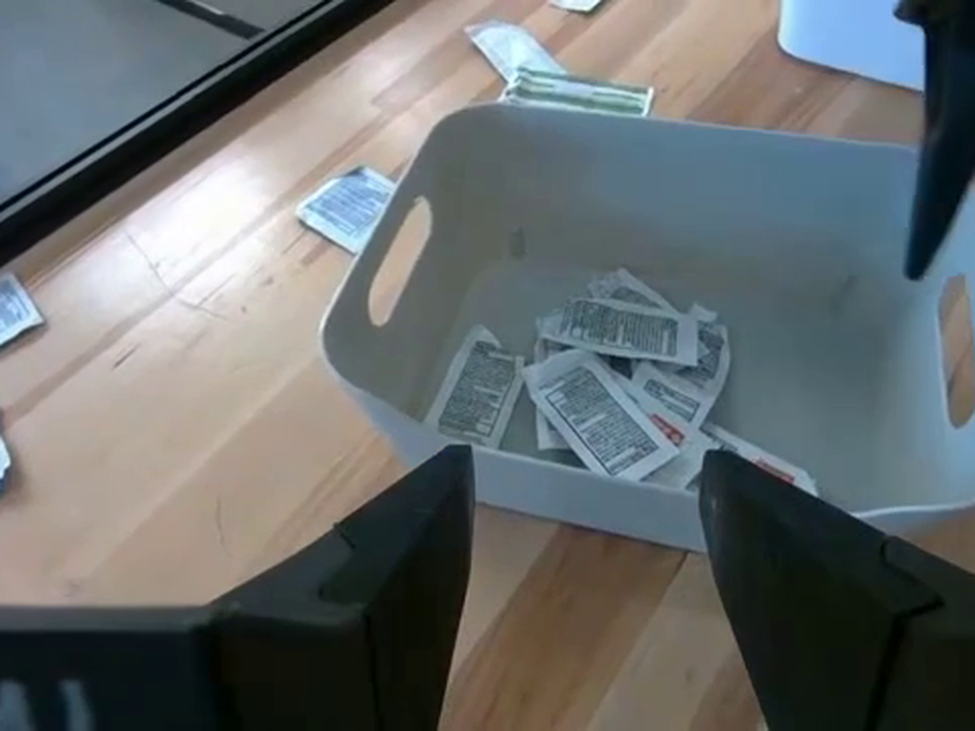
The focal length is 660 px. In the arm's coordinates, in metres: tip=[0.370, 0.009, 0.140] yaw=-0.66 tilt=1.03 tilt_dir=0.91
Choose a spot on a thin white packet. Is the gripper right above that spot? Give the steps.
Thin white packet: pixel (468, 415)
Where the gripper would land: (571, 691)
Error right in the image ≈ -0.039 m
Error up in the image ≈ 0.103 m
Image right, in the arm's axes = (cos(yaw), sin(yaw)) = (cos(-0.66), sin(-0.66)) = (0.790, -0.613)
Image up, in the arm's axes = (-sin(yaw), cos(yaw)) = (0.613, 0.790)
Move = error right * image right + error up * image up = -0.039 * (0.790, -0.613) + 0.103 * (0.613, 0.790) = (0.032, 0.105) m
Goal = tip + move = (0.370, 0.009) + (0.032, 0.105) = (0.402, 0.114) m
Distance to move = sqrt(0.032^2 + 0.105^2) = 0.110 m
Lined up (within 0.02 m)? 0.110 >= 0.02, so no
